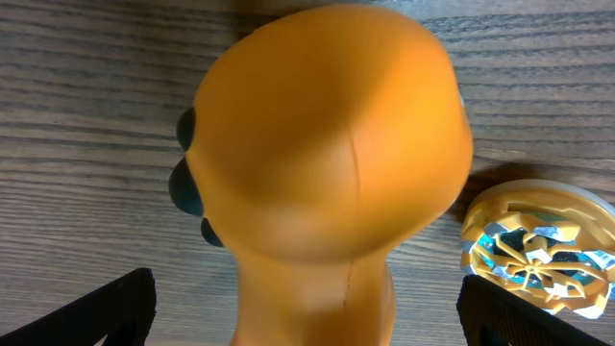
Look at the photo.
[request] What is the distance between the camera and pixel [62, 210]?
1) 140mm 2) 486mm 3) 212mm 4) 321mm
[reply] 1
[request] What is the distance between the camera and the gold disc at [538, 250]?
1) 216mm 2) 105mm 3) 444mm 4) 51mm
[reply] 2
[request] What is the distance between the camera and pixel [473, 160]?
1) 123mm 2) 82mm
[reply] 1
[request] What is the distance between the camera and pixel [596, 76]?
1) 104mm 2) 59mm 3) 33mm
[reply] 1
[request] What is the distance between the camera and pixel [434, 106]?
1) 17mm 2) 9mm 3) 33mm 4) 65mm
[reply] 4
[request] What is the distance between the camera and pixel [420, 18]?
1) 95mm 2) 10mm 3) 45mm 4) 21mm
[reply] 1
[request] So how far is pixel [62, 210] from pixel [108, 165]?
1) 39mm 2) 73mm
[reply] 1
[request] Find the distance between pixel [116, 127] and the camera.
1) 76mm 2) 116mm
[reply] 2
